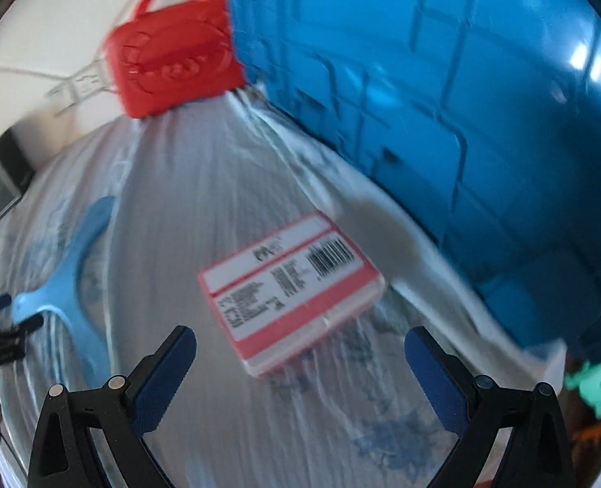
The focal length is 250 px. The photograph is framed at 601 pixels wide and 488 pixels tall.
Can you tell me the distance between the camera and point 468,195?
12.0 centimetres

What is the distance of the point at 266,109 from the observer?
0.359m

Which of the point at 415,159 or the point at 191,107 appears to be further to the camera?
the point at 191,107

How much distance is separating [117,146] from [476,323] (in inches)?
23.64

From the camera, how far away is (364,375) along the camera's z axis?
181 mm

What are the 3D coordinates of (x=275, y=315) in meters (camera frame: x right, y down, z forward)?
(-0.015, 0.044, 0.150)

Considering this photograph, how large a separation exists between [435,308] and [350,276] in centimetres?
10.2

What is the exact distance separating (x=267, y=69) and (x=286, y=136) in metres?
0.094

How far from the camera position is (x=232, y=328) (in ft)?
0.477

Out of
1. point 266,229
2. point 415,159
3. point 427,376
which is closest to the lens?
point 427,376

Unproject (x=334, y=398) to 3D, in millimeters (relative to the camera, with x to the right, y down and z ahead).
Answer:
(27, 120, 170)

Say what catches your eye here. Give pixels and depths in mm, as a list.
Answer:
- barcode [331,256]: 171 mm
- big blue plastic crate [450,97]: 96 mm

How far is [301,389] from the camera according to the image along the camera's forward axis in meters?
0.175

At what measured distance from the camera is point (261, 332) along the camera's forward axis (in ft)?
0.475

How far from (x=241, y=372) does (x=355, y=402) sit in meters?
0.094

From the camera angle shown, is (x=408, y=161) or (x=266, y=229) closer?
(x=408, y=161)

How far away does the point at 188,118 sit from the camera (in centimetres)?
39.9

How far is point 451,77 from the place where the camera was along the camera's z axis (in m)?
0.088
